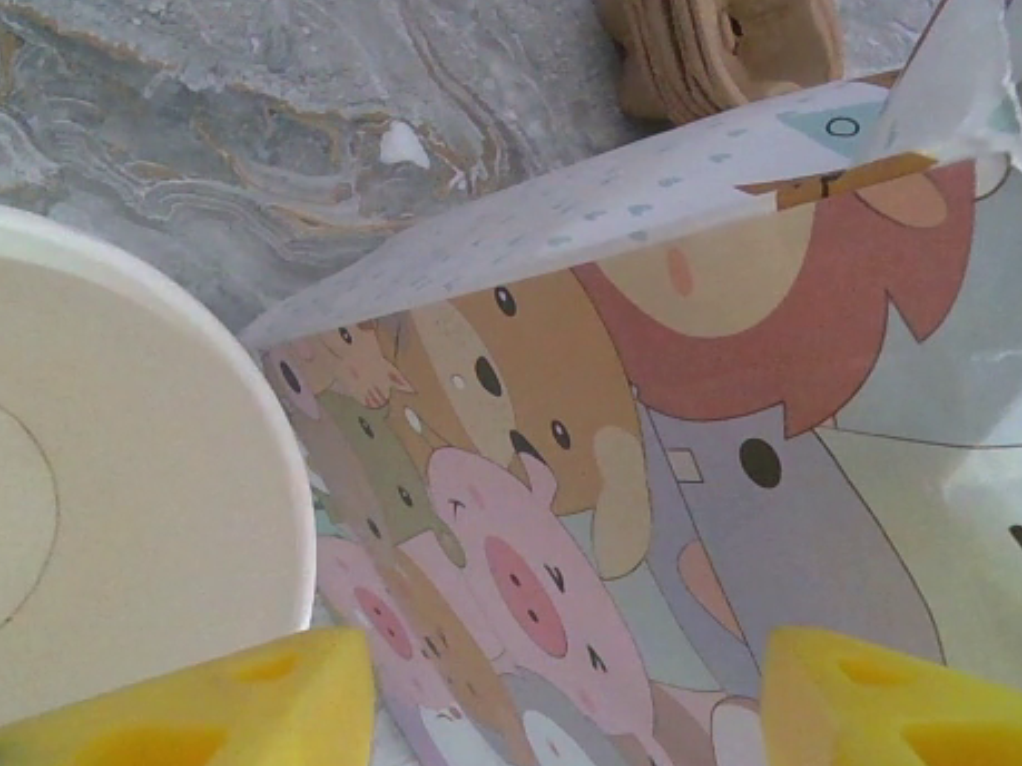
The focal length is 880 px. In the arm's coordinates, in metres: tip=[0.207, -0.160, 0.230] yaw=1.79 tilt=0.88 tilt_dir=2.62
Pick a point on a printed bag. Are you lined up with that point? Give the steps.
Printed bag: at (722, 479)
Going straight down, the gripper lands at: (105, 552)
Error right in the picture ≈ 0.037 m
Error up in the picture ≈ 0.022 m
Picture right, in the arm's axes = (cos(yaw), sin(yaw)) = (cos(1.79), sin(1.79)) = (-0.217, 0.976)
Picture up, in the arm's axes = (-sin(yaw), cos(yaw)) = (-0.976, -0.217)
Move = error right × picture right + error up × picture up = 0.037 × (-0.217, 0.976) + 0.022 × (-0.976, -0.217) = (-0.030, 0.031) m
Goal = tip + move = (0.207, -0.160) + (-0.030, 0.031) = (0.177, -0.129) m
Distance to move = √((-0.030)² + 0.031²) = 0.043 m
Lined up (within 0.02 m)? 0.043 ≥ 0.02, so no
